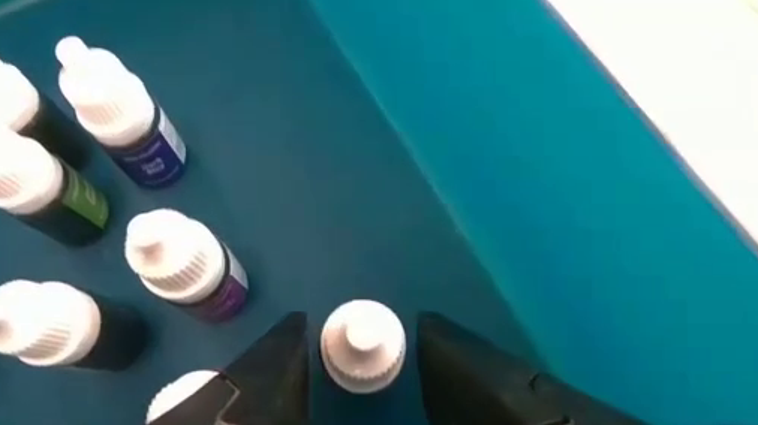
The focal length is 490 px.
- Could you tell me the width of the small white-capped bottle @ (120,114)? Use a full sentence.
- The breadth of the small white-capped bottle @ (120,114) is about 17 mm.
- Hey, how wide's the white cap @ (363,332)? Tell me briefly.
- The breadth of the white cap @ (363,332) is about 18 mm.
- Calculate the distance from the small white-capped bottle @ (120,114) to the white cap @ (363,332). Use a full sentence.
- Going straight from the small white-capped bottle @ (120,114) to the white cap @ (363,332) covers 76 mm.
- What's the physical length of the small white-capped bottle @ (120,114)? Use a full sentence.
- Based on the photo, the length of the small white-capped bottle @ (120,114) is estimated at 47 mm.
